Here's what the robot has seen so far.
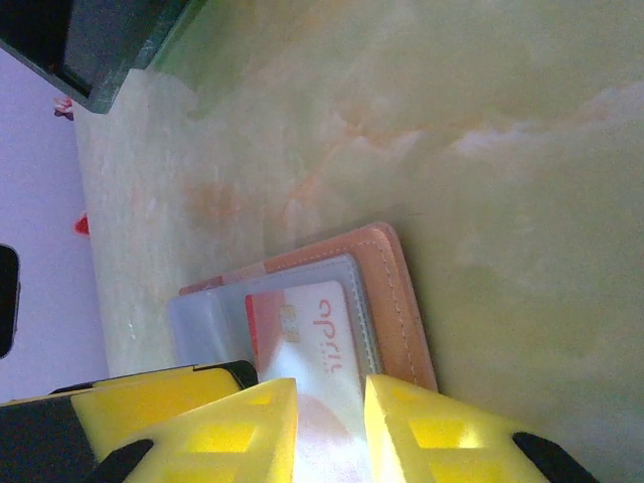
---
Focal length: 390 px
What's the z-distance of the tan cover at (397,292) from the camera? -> 8.9 cm.
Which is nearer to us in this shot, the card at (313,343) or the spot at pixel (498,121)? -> The spot at pixel (498,121).
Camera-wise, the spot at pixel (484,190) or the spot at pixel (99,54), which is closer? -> The spot at pixel (484,190).
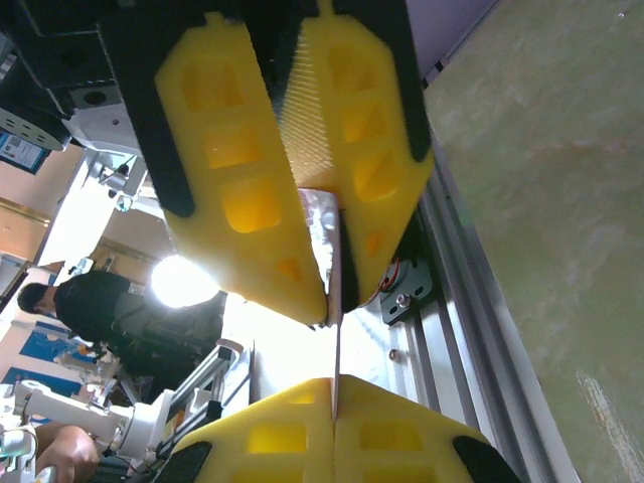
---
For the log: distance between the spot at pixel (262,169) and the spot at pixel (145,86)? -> 2.5 cm.
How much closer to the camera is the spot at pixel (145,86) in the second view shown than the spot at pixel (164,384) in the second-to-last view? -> 3.5 cm.
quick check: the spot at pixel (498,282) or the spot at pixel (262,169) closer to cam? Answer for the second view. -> The spot at pixel (262,169).
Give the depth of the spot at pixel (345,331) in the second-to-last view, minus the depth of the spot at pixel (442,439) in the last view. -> 3.7 cm.
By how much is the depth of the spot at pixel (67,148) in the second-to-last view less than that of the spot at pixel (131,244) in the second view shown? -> 290.5 cm.
